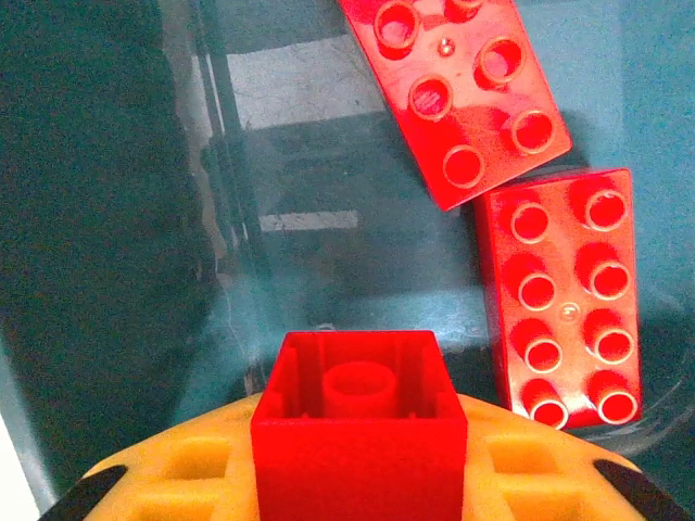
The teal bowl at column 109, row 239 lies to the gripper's left.
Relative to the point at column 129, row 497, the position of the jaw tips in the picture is higher.
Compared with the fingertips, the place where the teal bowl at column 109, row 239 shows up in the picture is higher.
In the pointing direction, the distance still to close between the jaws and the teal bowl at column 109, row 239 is 0.01 metres.
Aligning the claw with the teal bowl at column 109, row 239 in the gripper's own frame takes 0.05 metres left and 0.04 metres up.
